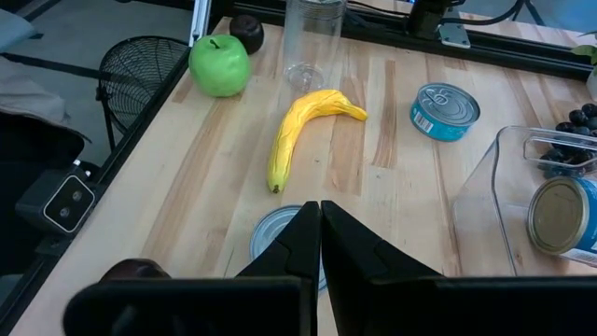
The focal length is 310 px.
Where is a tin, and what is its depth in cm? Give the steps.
Location: (444, 111)
Edge pixels: (416, 98), (470, 125)
Apparent span = sqrt((470 - 416)**2 + (125 - 98)**2) = 60 px
True span ~ 7.7 cm
Distance = focal length * true span / apparent span = 310 * 7.7 / 60 = 39.8 cm
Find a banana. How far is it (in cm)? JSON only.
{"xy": [322, 103], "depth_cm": 39.5}
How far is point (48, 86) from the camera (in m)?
1.582
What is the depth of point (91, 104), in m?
1.520
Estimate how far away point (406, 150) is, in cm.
39.5
